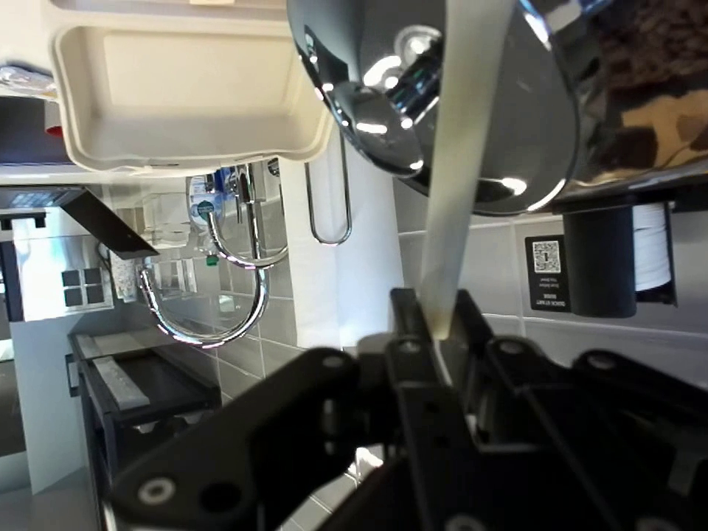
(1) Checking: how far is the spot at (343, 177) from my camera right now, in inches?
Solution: About 23.1in
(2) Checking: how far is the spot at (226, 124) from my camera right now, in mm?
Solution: About 533mm
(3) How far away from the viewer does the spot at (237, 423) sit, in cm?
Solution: About 9.8cm
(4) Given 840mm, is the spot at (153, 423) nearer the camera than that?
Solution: No
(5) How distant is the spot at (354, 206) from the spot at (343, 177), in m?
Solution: About 0.034m
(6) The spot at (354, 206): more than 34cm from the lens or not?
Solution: Yes
